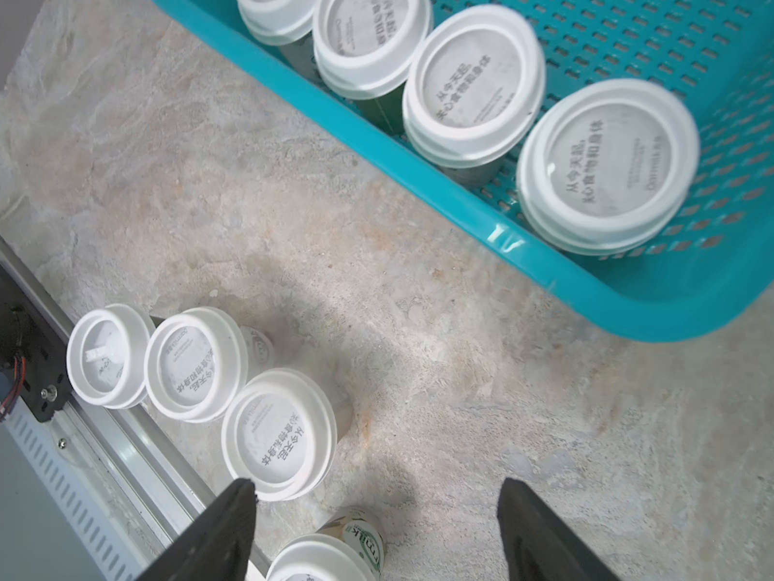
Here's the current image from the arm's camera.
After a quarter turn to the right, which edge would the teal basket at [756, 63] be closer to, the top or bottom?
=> bottom
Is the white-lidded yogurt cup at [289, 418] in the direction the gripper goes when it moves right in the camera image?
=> no
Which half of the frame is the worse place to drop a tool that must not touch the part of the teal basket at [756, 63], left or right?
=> right
